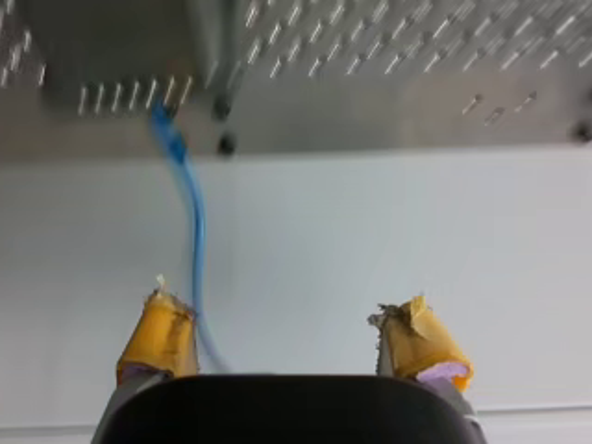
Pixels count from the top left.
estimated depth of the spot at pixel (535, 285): 0.56 metres
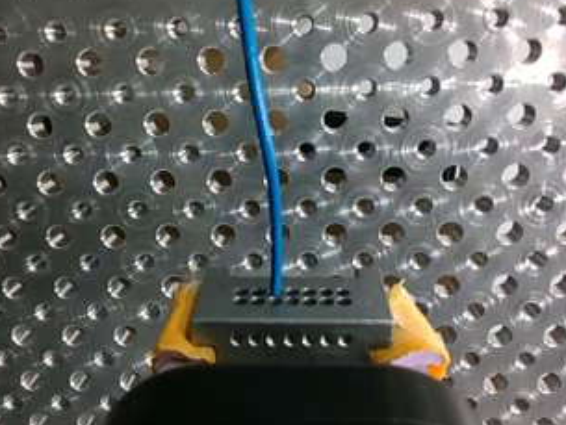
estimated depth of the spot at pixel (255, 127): 0.19 metres
